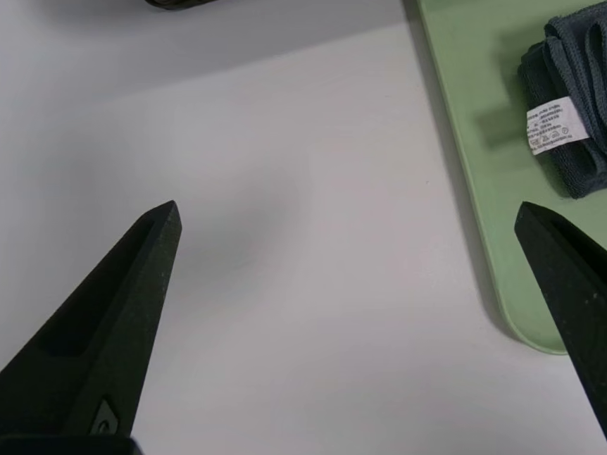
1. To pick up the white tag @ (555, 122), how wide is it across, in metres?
0.03 m
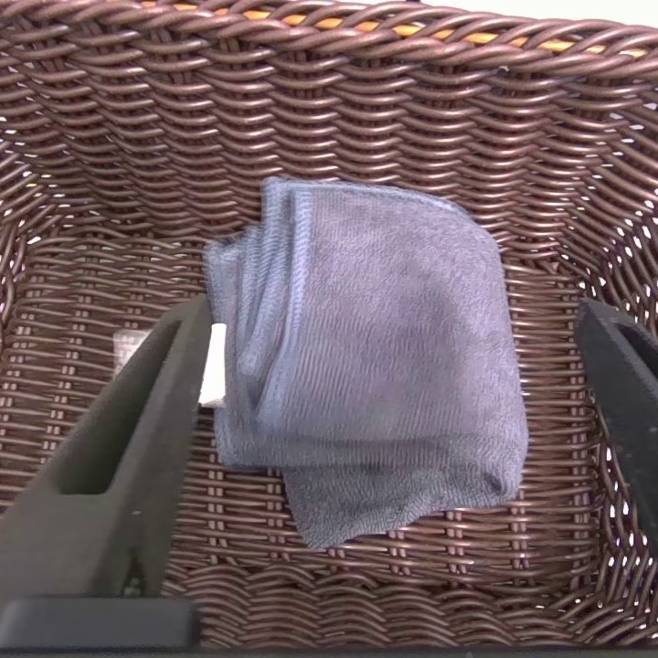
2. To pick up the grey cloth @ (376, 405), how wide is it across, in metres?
0.10 m
